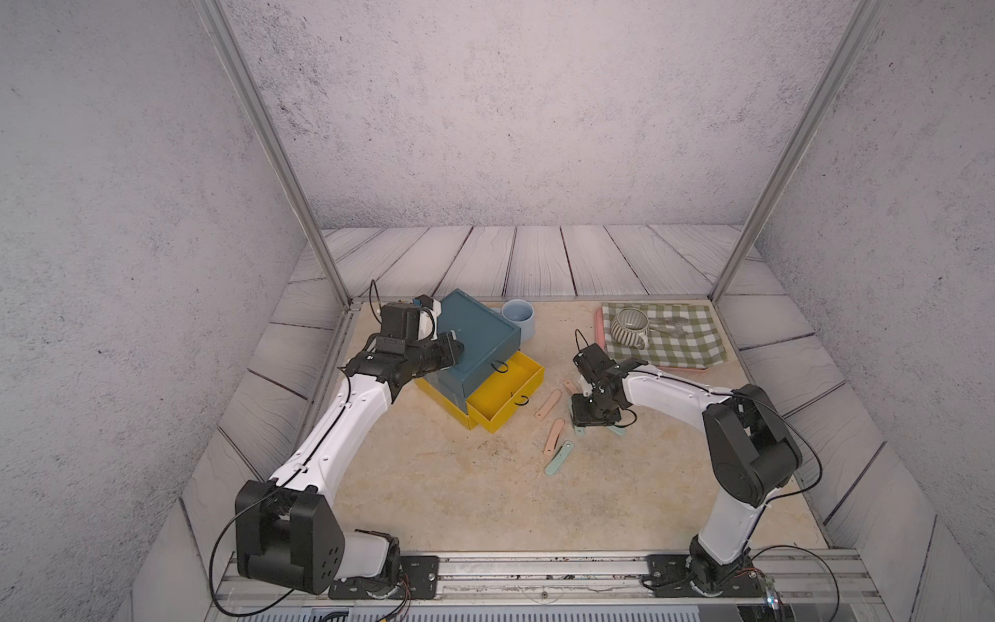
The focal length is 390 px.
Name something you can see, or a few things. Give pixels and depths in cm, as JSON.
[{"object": "pink fruit knife", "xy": [556, 428], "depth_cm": 94.1}, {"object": "yellow middle drawer", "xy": [508, 394], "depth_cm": 85.0}, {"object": "striped ceramic cup", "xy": [630, 326], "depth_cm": 114.2}, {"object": "metal spoon", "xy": [678, 327], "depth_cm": 115.3}, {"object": "mint fruit knife", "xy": [569, 446], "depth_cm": 91.5}, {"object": "aluminium front rail", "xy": [623, 581], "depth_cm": 74.8}]
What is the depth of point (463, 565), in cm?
76.5
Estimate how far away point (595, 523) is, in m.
0.813
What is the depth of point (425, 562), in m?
0.757
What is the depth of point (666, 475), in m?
0.879
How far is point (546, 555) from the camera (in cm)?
77.7
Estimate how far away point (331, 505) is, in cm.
44.0
